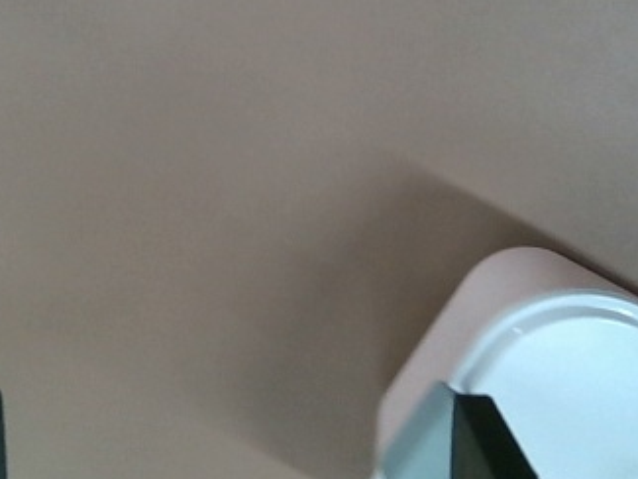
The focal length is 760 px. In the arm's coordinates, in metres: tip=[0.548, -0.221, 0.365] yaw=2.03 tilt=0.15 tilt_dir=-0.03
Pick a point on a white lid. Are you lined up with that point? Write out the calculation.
White lid: at (625, 403)
Spot straight below the gripper: (297, 122)
Error right in the image ≈ 0.174 m
Error up in the image ≈ -0.122 m
Image right, in the arm's axes = (cos(yaw), sin(yaw)) = (cos(2.03), sin(2.03)) = (-0.443, 0.896)
Image up, in the arm's axes = (-sin(yaw), cos(yaw)) = (-0.896, -0.443)
Move = error right × image right + error up × image up = 0.174 × (-0.443, 0.896) + (-0.122) × (-0.896, -0.443) = (0.032, 0.210) m
Goal = tip + move = (0.548, -0.221) + (0.032, 0.210) = (0.580, -0.011) m
Length of the move = √(0.032² + 0.210²) = 0.212 m
Lined up (within 0.02 m)? 0.212 ≥ 0.02, so no
